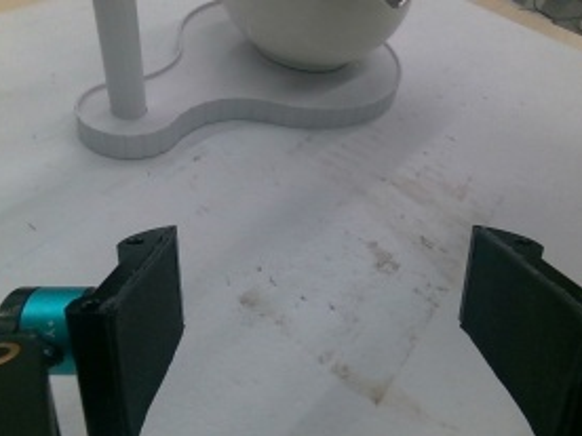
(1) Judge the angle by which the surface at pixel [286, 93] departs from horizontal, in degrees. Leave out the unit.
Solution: 1
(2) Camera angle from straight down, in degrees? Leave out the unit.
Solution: 46
